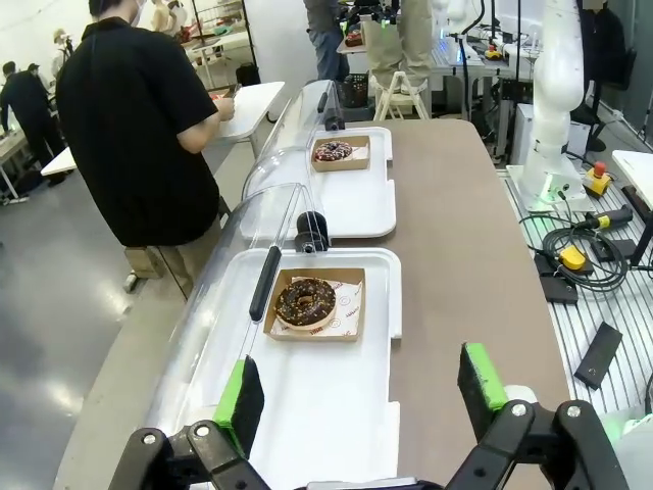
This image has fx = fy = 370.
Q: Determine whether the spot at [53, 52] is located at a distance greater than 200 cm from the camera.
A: yes
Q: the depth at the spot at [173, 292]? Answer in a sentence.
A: The spot at [173, 292] sits about 177.9 cm away.
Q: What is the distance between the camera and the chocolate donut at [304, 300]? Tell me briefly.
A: Roughly 58.2 cm from the viewpoint.
